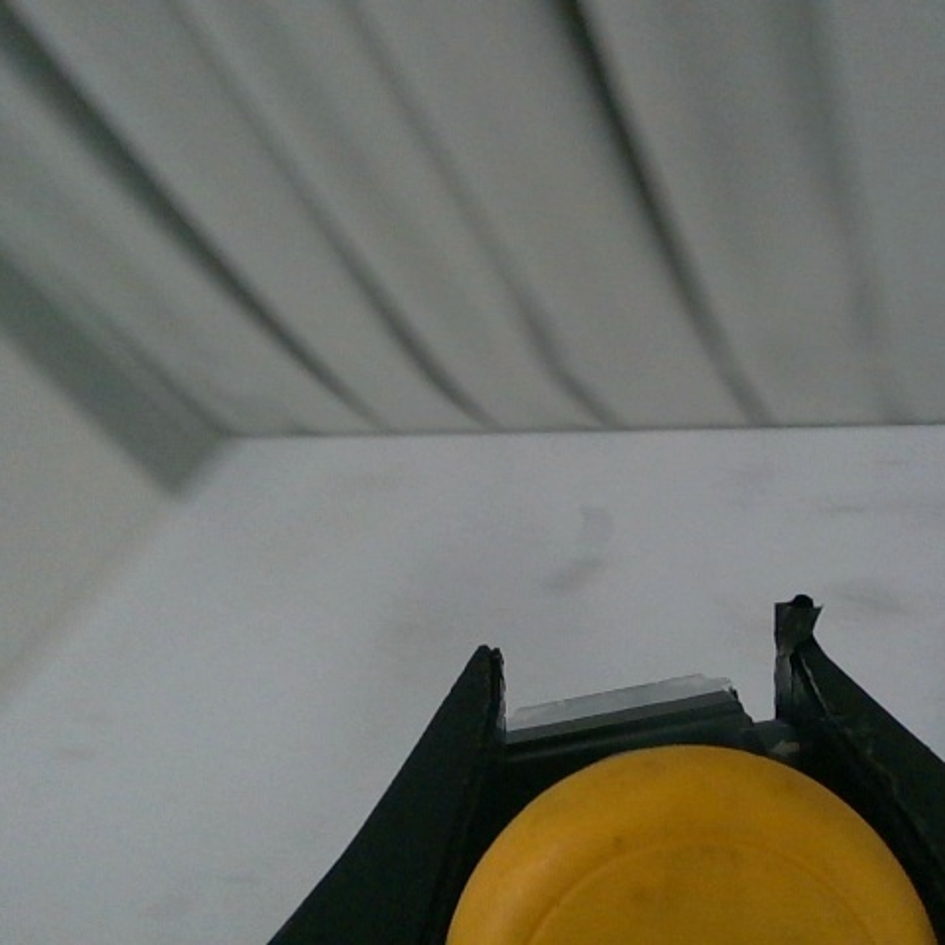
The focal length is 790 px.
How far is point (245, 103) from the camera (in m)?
0.426
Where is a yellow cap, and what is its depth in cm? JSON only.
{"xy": [684, 845], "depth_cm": 6.0}
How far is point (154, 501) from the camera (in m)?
0.771
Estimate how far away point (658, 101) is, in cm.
32.7
